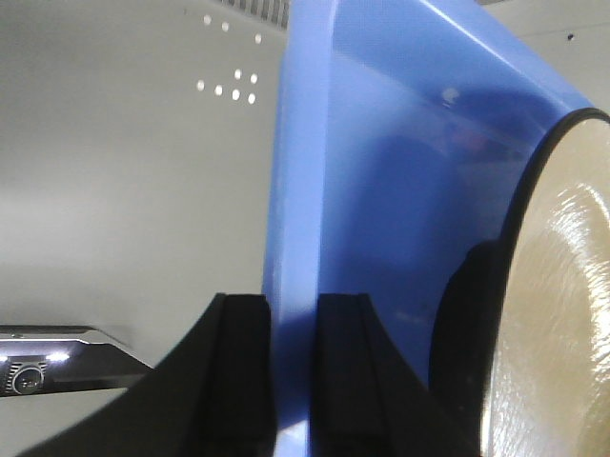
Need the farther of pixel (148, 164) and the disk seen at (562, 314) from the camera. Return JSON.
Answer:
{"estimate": "pixel (148, 164)"}
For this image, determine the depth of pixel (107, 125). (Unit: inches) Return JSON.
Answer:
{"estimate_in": 45.4}
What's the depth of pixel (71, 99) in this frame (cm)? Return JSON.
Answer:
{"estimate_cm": 120.7}
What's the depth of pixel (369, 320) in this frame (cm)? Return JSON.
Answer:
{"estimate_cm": 9.8}
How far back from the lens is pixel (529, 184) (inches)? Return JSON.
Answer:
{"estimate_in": 6.1}
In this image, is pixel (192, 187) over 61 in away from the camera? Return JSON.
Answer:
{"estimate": false}
